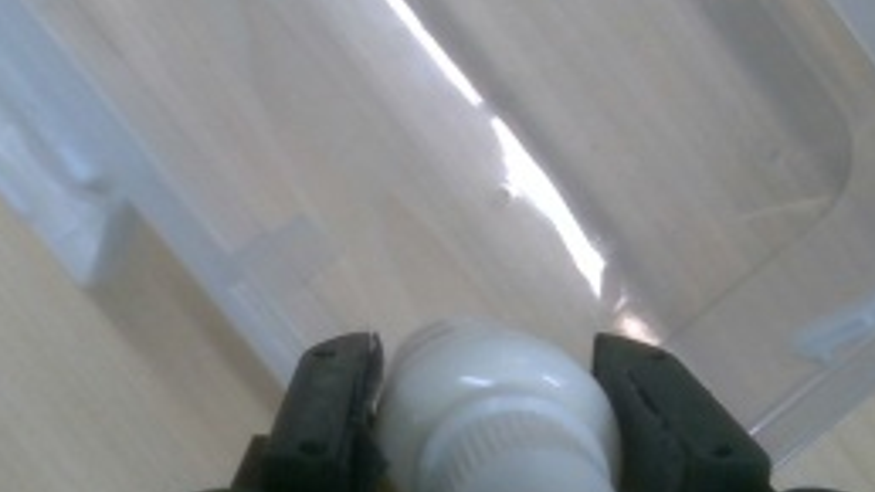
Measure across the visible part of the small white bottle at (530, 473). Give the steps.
True size ≈ 2.7 cm
Opposite edges: (384, 473), (615, 473)
Size in the image = 615 − 384 = 231 px
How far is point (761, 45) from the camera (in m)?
0.242
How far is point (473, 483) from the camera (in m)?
0.074
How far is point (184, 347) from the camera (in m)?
0.244
